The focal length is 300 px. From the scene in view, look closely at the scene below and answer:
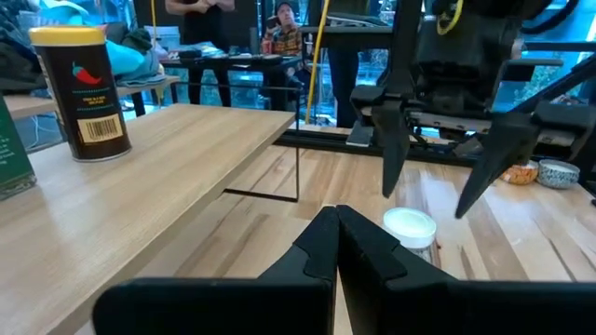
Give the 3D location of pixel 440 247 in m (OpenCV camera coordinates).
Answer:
(0.188, 0.106, 0.404)

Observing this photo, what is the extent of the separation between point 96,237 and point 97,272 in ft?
0.100

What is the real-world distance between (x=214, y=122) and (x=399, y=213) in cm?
24.8

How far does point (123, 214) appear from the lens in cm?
18.9

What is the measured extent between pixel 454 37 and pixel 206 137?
0.252m

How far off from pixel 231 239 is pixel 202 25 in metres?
2.576

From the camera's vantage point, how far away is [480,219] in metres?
0.470

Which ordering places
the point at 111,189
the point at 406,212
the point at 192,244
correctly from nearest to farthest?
the point at 111,189
the point at 406,212
the point at 192,244

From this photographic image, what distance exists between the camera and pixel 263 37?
89.54 inches

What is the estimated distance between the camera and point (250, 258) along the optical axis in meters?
0.377

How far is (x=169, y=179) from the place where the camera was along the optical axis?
235mm

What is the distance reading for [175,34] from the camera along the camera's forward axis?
2.703 m

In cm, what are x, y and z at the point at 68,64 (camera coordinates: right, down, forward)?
(-17.9, -8.1, 23.0)

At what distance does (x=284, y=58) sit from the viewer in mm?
2110

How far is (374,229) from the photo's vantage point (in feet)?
0.274

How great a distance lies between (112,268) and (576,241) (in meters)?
0.560

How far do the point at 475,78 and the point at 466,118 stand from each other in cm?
3.8

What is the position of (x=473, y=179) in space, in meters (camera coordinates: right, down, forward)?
(0.138, 0.007, 0.239)

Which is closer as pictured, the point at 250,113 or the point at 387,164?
the point at 387,164

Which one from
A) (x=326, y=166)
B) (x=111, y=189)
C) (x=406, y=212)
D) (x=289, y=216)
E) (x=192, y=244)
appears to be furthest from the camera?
(x=326, y=166)

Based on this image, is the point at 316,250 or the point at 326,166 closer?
the point at 316,250

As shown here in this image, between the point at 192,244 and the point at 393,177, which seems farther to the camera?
the point at 192,244

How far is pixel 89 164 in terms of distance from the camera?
258mm
